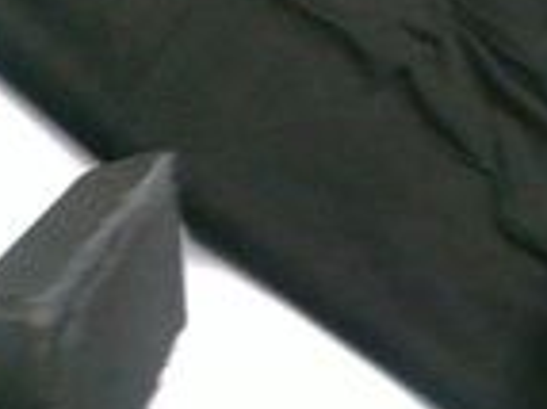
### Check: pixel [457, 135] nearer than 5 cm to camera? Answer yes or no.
no

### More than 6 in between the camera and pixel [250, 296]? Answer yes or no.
no

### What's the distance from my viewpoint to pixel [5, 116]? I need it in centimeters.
11.4 cm

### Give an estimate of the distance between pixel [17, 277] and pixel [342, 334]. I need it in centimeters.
4.8 cm

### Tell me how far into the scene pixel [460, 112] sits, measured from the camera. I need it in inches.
4.8 in

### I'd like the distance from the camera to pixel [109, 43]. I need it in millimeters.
117 mm

